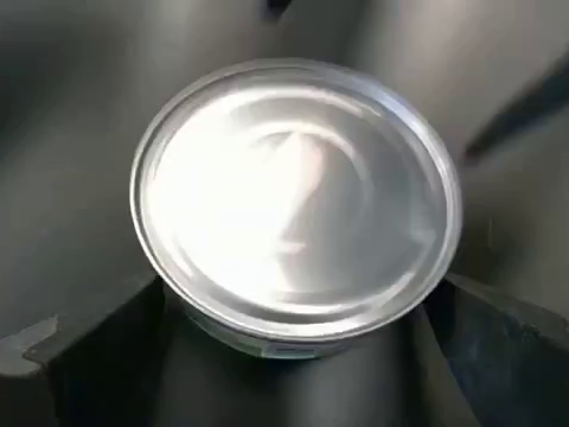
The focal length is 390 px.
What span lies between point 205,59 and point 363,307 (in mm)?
126

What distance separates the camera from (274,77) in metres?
0.107

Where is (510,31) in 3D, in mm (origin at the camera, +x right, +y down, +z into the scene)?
(109, -88, 191)

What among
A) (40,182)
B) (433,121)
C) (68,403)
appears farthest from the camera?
(433,121)

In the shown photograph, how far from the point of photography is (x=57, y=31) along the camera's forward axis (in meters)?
0.163

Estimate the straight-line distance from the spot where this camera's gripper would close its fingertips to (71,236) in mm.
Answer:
74

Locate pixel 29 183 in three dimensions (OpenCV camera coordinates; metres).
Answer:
(-0.089, -0.011, 0.128)

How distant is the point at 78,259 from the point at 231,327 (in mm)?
64

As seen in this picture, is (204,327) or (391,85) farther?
(391,85)

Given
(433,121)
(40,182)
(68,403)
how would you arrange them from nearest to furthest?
1. (68,403)
2. (40,182)
3. (433,121)

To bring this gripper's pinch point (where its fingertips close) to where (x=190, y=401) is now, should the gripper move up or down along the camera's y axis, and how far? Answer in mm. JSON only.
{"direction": "down", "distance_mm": 30}

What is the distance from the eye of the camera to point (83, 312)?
7.3 centimetres

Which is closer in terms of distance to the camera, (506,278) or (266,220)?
(266,220)

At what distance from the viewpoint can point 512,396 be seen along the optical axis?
7.7 cm

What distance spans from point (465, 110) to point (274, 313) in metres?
0.126

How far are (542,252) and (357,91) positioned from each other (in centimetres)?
8.7

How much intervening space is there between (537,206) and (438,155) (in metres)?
0.068

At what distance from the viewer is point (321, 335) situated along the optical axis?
0.276 feet

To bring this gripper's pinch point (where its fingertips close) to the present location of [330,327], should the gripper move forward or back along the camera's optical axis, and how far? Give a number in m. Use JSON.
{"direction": "back", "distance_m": 0.025}

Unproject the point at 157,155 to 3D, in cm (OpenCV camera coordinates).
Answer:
(-3.2, -1.5, 9.5)

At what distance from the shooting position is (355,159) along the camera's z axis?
0.331 feet

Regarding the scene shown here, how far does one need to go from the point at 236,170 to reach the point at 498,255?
94 millimetres

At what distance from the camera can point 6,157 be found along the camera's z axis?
131 mm

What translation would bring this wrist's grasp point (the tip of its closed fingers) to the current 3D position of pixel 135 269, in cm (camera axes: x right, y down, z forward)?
(-4.9, -0.3, 0.7)

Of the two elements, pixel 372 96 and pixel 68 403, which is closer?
pixel 68 403

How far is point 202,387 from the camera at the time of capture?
0.103m

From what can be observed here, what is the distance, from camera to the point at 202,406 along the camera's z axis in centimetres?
10.1
